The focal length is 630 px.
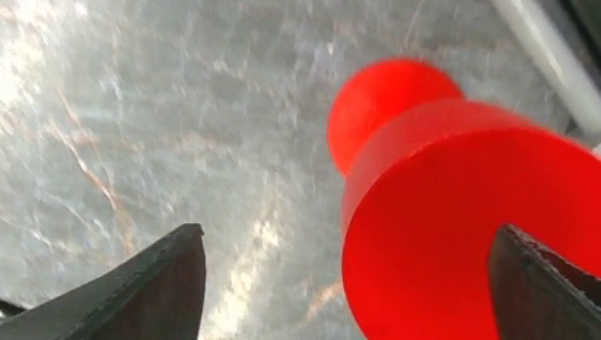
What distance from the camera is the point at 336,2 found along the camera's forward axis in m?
0.305

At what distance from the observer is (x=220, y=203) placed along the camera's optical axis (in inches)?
13.12

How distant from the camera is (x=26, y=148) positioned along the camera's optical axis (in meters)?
0.323

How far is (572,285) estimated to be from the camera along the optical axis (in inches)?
3.89

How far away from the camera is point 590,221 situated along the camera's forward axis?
0.165 meters

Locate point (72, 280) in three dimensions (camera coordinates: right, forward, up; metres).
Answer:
(-0.119, 0.343, -0.058)

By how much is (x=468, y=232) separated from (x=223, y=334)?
0.221 m

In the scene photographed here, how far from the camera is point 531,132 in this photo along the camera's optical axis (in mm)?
157

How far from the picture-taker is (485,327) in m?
0.174

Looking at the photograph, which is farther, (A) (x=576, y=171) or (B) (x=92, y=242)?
(B) (x=92, y=242)

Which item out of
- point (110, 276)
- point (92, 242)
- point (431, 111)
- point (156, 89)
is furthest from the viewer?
point (92, 242)

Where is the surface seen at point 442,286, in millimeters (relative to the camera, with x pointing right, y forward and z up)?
(39, 170, -32)

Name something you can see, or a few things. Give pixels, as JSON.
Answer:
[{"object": "red wine glass", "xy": [482, 235]}]

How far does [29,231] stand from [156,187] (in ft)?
0.227

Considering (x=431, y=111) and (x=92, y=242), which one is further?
(x=92, y=242)

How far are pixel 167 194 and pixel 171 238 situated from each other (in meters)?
0.201

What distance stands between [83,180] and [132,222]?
32mm

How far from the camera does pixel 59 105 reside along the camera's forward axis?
0.317 m
